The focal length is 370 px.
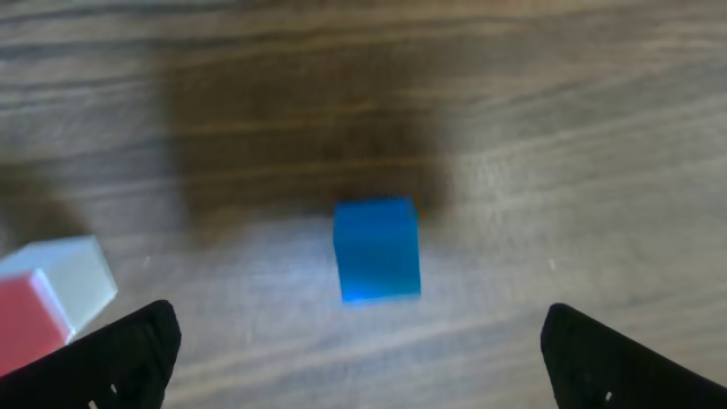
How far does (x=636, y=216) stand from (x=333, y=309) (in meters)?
0.123

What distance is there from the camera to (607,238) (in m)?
0.144

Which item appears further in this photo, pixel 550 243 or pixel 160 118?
pixel 550 243

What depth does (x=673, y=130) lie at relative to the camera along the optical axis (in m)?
0.129

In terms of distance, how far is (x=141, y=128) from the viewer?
0.125 meters

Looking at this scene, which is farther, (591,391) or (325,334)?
(325,334)

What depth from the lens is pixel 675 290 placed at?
0.503ft

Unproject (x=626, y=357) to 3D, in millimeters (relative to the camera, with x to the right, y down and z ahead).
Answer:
(50, 28, 69)

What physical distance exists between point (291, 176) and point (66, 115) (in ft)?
0.252

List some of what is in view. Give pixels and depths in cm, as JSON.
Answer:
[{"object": "white-and-red block", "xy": [47, 301], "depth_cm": 11.7}, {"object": "blue cube", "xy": [377, 250], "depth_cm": 11.4}, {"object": "table", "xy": [568, 135], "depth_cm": 12.9}]

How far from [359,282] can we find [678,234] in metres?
0.128

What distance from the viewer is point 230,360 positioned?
162 mm

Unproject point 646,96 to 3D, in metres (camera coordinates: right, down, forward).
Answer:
(0.096, -0.038, 0.125)

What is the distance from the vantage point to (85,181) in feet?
0.431

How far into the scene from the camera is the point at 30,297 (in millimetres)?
113

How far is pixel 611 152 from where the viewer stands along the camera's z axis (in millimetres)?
131

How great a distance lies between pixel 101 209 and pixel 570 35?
17.3cm

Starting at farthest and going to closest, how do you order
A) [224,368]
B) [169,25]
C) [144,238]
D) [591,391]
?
[224,368] → [144,238] → [169,25] → [591,391]
